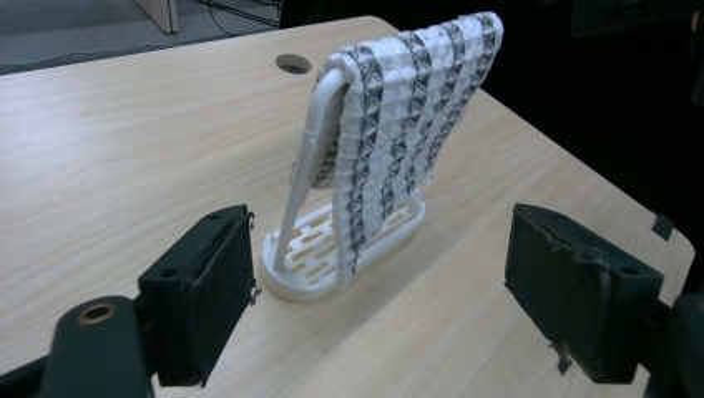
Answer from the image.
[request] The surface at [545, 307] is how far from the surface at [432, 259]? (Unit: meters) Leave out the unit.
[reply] 0.261
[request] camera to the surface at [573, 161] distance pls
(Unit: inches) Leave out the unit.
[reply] 19.9
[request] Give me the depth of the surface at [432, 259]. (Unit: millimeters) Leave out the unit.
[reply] 337
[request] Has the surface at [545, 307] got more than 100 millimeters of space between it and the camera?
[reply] no
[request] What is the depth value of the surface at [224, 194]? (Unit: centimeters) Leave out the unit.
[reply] 32.4
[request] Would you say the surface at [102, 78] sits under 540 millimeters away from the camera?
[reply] yes
